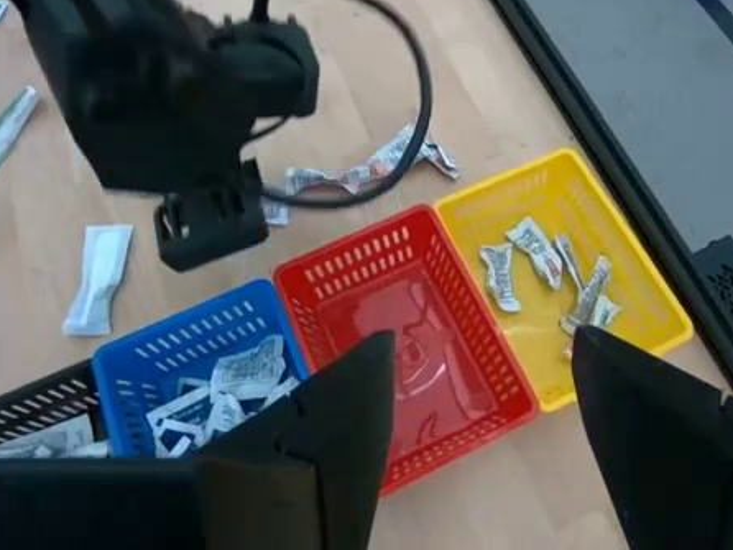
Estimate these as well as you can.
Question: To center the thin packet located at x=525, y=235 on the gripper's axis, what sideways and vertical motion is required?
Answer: Right: 0.060 meters and down: 0.070 meters

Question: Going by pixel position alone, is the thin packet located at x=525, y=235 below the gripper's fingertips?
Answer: No

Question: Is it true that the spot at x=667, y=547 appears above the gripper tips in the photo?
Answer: No

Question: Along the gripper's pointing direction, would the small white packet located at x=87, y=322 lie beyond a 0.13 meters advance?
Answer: Yes

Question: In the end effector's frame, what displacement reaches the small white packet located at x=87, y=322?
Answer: Left: 0.253 meters, down: 0.118 meters and forward: 0.236 meters

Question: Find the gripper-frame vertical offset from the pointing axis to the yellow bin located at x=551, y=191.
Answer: Down: 0.037 meters

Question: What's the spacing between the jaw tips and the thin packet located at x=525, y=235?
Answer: 0.301 meters

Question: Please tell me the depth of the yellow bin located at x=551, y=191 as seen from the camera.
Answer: 0.398 meters

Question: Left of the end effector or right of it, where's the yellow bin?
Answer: Right

